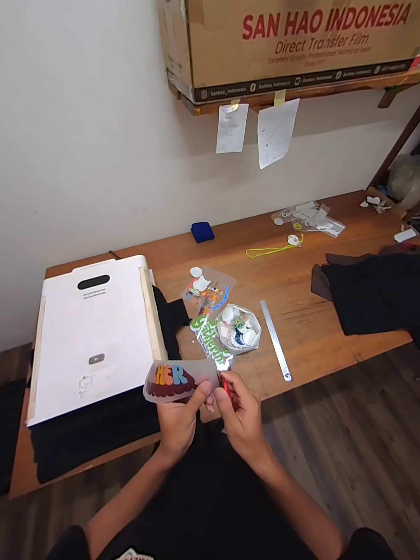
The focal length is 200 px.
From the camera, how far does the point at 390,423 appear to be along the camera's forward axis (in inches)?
52.14

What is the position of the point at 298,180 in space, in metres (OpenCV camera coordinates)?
(0.536, -0.602, 1.205)

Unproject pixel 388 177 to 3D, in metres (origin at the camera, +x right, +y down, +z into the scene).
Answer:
(1.105, -0.636, 1.236)

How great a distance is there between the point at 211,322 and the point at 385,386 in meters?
1.495

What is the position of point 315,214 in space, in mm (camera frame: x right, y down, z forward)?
(654, -404, 1238)

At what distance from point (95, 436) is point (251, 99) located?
1.077 m

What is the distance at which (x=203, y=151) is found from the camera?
94.8 centimetres

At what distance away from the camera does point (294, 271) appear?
996 millimetres

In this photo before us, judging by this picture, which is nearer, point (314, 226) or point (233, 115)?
point (233, 115)

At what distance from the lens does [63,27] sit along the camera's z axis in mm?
490

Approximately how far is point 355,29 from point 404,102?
0.831 meters

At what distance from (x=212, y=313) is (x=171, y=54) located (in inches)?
32.71

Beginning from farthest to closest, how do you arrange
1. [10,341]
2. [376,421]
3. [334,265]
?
[10,341]
[376,421]
[334,265]

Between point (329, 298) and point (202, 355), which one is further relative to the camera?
point (329, 298)

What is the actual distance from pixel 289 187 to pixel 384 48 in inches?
28.33

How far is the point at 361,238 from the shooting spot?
110.1cm

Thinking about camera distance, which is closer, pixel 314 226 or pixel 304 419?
pixel 314 226

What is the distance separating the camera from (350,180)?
1.253 meters

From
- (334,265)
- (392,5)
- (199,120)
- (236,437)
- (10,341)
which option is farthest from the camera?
(10,341)

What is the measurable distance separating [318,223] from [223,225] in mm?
570

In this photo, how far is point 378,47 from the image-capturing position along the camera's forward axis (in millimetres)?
494

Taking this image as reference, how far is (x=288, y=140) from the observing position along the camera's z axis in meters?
0.609

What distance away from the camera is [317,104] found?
3.211 feet
